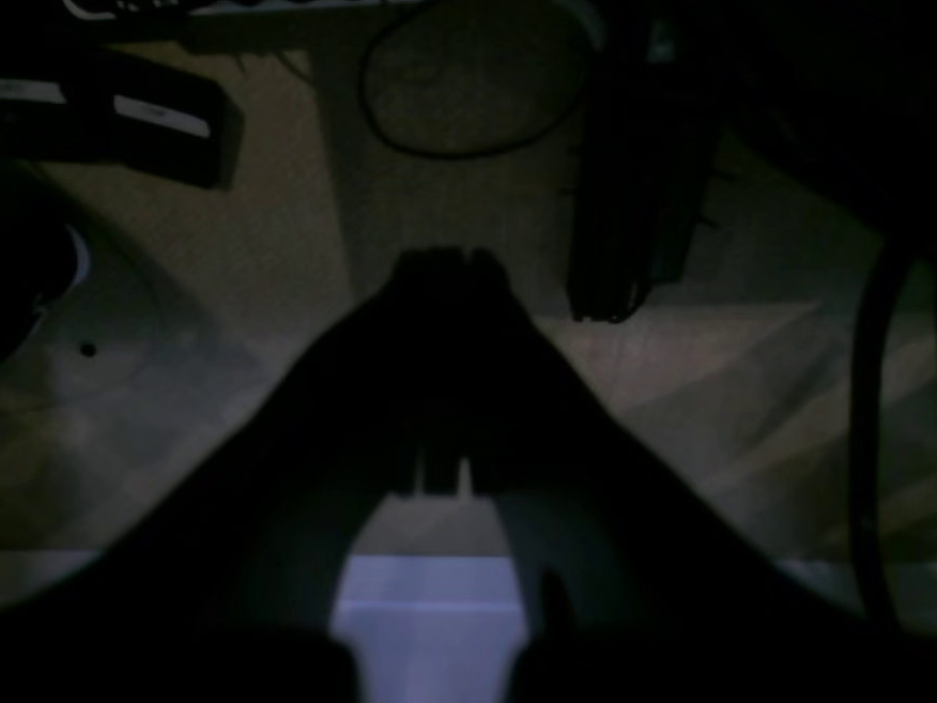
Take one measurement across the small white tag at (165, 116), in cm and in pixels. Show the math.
Physical size ≈ 9.8 cm
Edges: (115, 103), (210, 129)
Apparent size = √((210 - 115)² + (129 - 103)²) = 98 px
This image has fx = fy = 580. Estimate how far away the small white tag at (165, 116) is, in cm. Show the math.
Depth = focal length · physical size / apparent size = 580 · 9.8 / 98 = 58.0 cm
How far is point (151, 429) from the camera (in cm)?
98.2
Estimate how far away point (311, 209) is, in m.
0.71
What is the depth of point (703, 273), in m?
0.75
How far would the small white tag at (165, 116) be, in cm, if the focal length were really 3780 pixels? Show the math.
Depth = focal length · physical size / apparent size = 3780 · 9.8 / 98 = 378.0 cm
